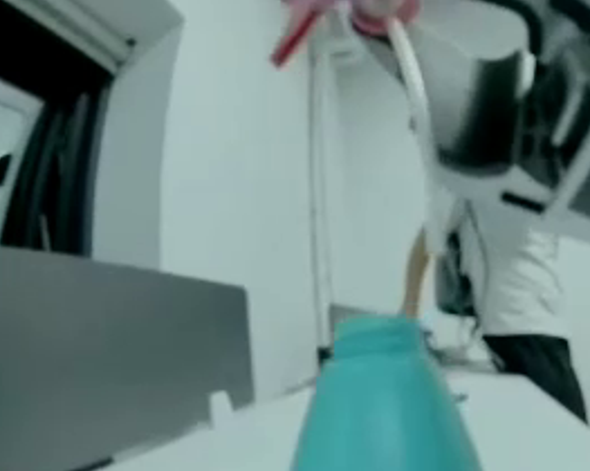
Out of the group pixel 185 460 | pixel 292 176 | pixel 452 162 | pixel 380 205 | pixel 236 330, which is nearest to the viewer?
pixel 452 162

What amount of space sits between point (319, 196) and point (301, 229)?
26.0 cm

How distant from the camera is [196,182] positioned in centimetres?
93.5

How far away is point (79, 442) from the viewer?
321 millimetres

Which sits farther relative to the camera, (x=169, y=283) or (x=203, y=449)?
(x=169, y=283)

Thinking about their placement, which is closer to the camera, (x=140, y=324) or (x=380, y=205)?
(x=140, y=324)

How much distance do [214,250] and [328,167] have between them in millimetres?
1157

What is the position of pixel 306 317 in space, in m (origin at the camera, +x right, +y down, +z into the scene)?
(0.043, 0.368, 1.545)

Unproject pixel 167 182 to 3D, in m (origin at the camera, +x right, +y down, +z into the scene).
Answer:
(-0.290, -0.127, 0.823)

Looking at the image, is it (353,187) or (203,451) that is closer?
(203,451)

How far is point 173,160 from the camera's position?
33.84 inches

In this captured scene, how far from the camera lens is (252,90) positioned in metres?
1.336

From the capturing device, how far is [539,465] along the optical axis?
0.661 feet

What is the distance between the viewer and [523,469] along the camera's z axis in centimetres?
20.1

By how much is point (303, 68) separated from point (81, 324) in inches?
78.46

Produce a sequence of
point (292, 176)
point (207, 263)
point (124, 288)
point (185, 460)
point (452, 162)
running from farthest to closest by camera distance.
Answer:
point (292, 176), point (207, 263), point (124, 288), point (185, 460), point (452, 162)

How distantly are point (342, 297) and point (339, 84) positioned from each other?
1507mm

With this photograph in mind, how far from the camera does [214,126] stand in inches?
41.59

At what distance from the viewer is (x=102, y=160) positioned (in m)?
0.924

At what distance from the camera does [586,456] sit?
0.631 feet

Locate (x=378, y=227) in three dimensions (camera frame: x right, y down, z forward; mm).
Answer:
(490, -60, 2062)

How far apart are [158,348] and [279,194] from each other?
1.074 metres

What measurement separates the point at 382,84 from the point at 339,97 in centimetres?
29.4
